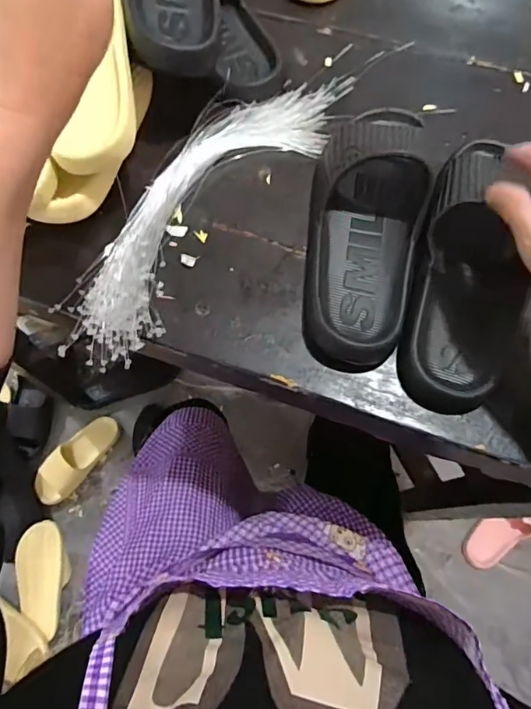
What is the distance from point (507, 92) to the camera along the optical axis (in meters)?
0.543

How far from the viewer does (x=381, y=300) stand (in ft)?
1.384

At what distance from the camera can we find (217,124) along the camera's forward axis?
19.45 inches

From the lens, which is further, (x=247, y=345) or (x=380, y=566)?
(x=380, y=566)

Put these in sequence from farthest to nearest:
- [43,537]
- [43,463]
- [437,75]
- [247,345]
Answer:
[43,463]
[43,537]
[437,75]
[247,345]

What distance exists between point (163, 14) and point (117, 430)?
103.8 cm

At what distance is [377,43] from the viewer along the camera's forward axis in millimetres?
571

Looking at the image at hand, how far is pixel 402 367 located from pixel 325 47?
1.330 feet

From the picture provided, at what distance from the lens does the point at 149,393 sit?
131.5cm

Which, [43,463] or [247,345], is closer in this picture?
[247,345]

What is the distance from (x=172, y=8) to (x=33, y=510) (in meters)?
1.122

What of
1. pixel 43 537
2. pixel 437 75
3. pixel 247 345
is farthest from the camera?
pixel 43 537

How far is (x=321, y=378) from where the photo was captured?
1.346 ft

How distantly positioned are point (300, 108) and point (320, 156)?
7.5cm

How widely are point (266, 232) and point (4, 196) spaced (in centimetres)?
26.8

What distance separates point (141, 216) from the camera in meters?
0.451

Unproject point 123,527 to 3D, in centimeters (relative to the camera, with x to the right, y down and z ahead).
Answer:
(-20.0, 24.4, 67.9)

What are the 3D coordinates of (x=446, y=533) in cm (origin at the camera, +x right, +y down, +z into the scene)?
(46.5, 45.9, 123.9)

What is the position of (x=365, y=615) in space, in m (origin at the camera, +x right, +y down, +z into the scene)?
(0.065, 0.171, 0.315)

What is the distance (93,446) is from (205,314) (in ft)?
3.157

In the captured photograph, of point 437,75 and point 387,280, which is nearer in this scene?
point 387,280

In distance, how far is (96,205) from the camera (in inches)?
18.25

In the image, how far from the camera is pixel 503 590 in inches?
50.63
